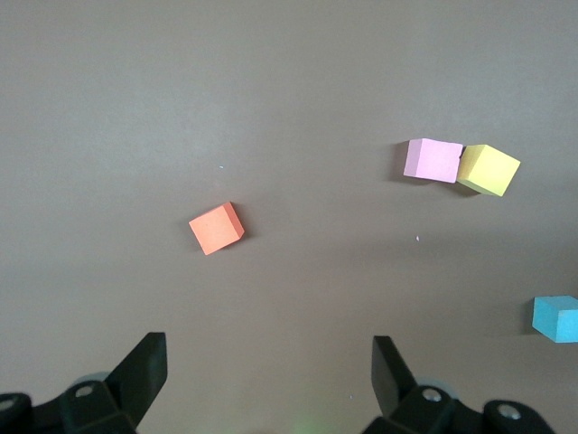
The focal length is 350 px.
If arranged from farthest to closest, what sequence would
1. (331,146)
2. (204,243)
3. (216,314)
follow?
(216,314), (331,146), (204,243)

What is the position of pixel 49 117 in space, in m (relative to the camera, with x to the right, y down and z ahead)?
(-0.399, -0.169, 0.571)

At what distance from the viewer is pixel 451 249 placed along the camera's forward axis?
2.027ft

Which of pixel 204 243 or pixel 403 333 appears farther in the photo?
pixel 403 333

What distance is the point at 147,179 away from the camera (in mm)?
586

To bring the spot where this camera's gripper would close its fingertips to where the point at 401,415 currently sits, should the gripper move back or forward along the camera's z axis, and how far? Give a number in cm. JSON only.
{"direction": "back", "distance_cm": 6.8}

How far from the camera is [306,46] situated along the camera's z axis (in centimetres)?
56.2

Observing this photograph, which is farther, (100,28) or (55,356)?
(55,356)

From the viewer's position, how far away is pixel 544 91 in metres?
0.579

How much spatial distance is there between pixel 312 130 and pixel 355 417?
0.535m

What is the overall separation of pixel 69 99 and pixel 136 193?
183 millimetres

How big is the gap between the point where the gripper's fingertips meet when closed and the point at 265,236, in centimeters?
44.4

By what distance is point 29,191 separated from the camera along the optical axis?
1.931 ft

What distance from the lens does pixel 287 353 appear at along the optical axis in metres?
0.638

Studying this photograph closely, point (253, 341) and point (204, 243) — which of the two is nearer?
point (204, 243)

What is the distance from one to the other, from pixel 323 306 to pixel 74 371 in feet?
1.558

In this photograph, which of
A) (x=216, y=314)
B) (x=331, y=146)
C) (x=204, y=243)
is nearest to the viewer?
(x=204, y=243)

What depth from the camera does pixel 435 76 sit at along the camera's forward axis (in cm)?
57.4

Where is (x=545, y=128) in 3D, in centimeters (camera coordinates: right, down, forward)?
(42.9, -15.6, 58.8)

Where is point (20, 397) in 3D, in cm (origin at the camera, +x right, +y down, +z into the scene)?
(-7.9, 5.1, 10.2)

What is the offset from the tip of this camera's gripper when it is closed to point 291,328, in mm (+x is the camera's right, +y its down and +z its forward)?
(9, 132, 467)

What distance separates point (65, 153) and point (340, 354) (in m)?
0.593

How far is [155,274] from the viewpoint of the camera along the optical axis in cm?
61.2

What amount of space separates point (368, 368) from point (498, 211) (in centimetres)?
36.6

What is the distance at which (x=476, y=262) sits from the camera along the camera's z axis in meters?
0.623

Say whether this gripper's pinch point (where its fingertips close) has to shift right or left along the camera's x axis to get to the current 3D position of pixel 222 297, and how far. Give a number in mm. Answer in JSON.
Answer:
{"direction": "left", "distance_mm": 112}

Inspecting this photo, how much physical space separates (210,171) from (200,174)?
17mm
